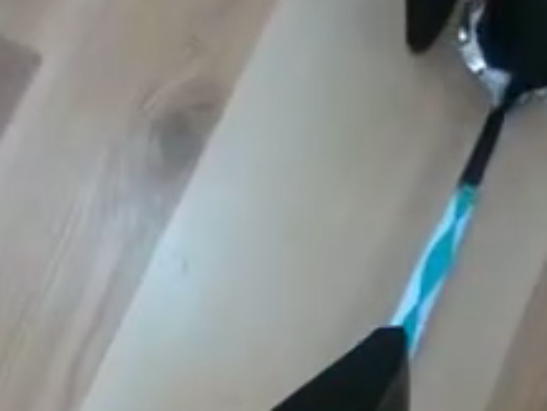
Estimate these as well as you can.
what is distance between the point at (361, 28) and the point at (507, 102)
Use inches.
1.6 inches
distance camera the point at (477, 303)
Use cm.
19.8 centimeters
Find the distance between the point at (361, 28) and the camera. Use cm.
21.0 centimeters
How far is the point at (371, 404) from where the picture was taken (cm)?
8.0 centimeters
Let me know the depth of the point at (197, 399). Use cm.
20.0 centimeters
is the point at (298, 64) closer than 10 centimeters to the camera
no
